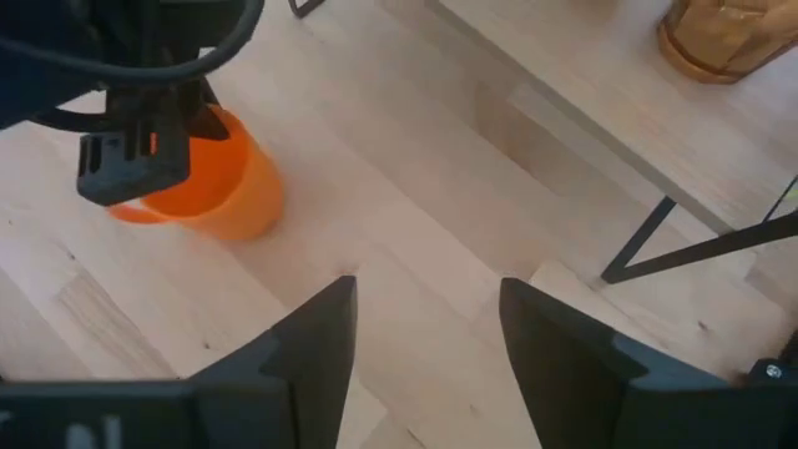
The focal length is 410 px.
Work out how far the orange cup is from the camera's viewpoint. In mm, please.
289 mm
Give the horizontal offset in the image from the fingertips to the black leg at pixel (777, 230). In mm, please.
right 175 mm
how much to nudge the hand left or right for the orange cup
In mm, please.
left 118 mm
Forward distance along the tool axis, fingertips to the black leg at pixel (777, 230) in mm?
87 mm
